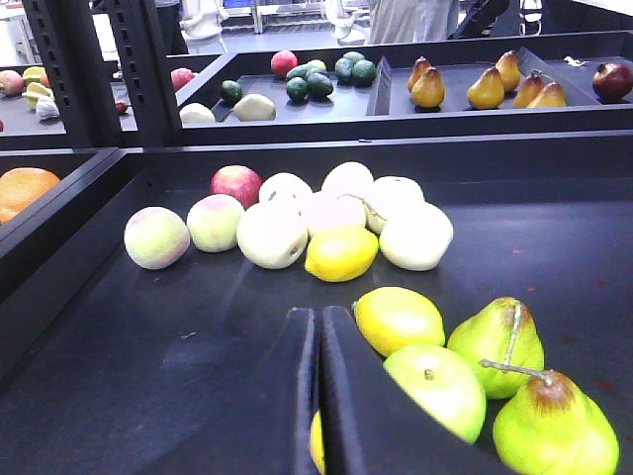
gripper aperture needed for the lemon at 339,254?
A) 4 cm
B) 8 cm
-> B) 8 cm
please estimate depth for the lemon at 339,254
A) 55 cm
B) 18 cm
C) 11 cm
D) 32 cm
-> A) 55 cm
